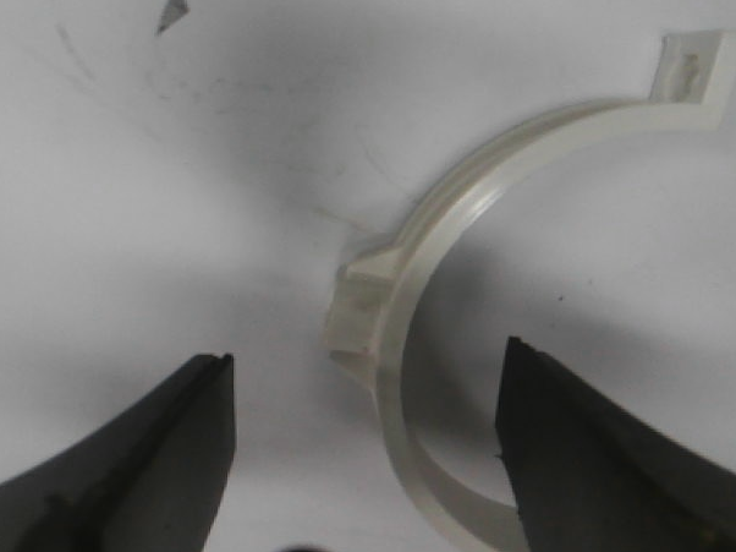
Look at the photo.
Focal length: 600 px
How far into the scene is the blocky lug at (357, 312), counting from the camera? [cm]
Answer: 15.0
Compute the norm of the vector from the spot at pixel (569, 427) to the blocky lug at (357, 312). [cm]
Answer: 6.5
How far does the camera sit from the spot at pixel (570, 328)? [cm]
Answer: 16.3
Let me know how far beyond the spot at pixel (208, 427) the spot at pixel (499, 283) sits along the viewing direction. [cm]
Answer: 5.1
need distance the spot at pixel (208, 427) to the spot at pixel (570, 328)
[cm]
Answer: 10.1
